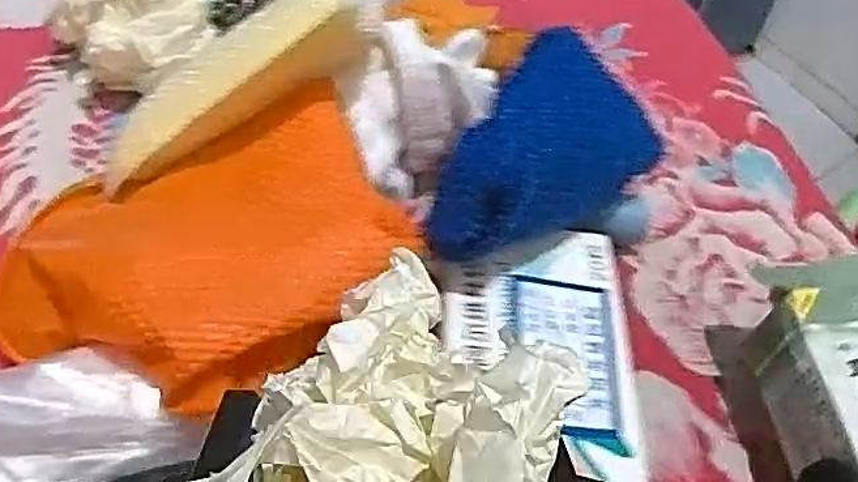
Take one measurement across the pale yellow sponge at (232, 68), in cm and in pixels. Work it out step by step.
Physical size ≈ 2.4 cm
Edge pixels: (215, 38), (257, 113)
Size in pixels = √((257 − 215)² + (113 − 38)²) = 86 px
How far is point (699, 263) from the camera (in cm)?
25.6
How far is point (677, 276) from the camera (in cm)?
25.0
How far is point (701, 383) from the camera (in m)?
0.221
